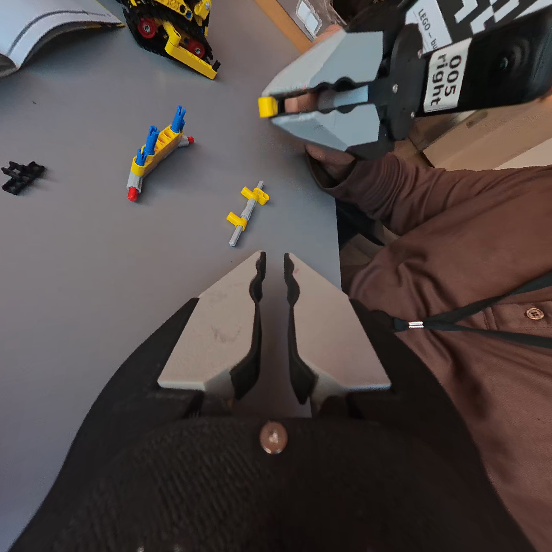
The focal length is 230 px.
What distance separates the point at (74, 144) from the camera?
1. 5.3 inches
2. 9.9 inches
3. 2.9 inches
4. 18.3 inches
1
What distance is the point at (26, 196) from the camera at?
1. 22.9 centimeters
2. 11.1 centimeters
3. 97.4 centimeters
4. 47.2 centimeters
2
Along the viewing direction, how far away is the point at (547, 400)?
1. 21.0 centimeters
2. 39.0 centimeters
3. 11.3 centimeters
1
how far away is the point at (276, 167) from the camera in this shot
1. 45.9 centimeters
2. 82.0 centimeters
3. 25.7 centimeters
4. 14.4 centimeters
3
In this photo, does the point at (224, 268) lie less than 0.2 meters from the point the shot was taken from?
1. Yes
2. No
1
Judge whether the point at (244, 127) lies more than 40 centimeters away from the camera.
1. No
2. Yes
1
